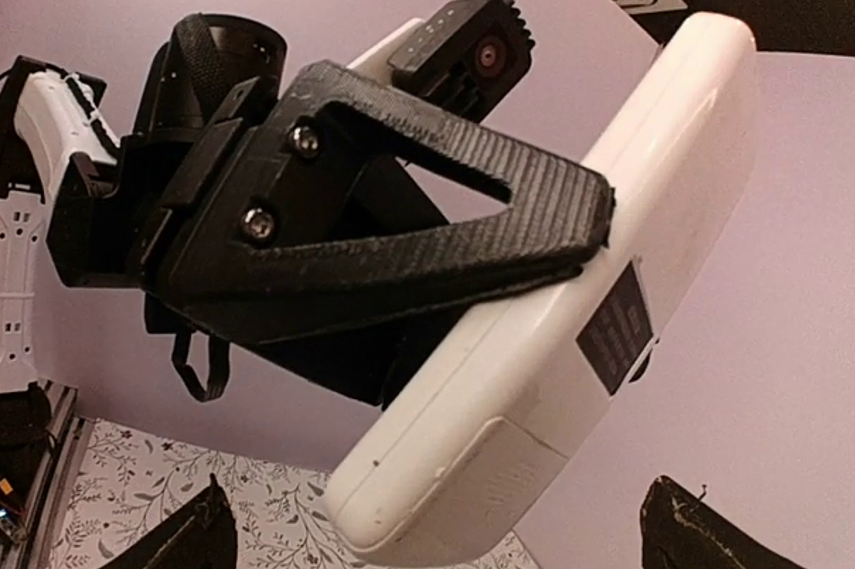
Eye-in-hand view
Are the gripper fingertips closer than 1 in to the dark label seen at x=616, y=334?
nope
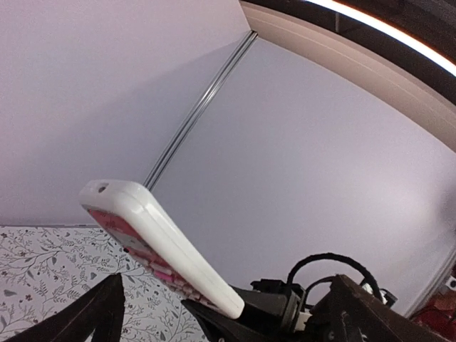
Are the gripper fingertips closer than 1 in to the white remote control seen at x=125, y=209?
nope
